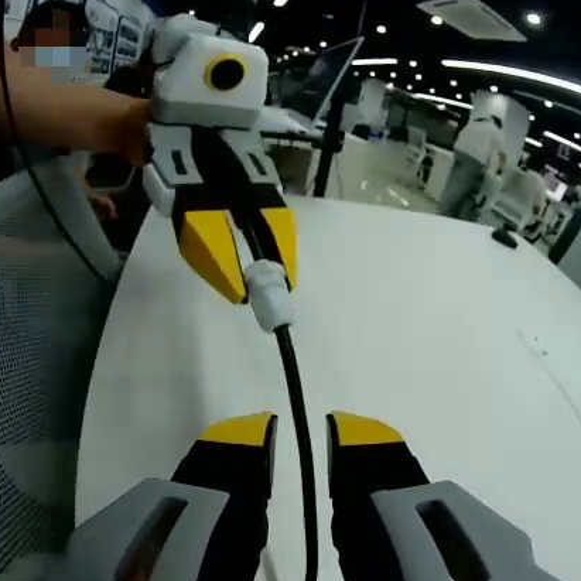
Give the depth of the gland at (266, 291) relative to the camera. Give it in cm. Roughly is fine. 13 cm.
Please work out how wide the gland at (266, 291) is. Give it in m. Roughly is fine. 0.02 m.
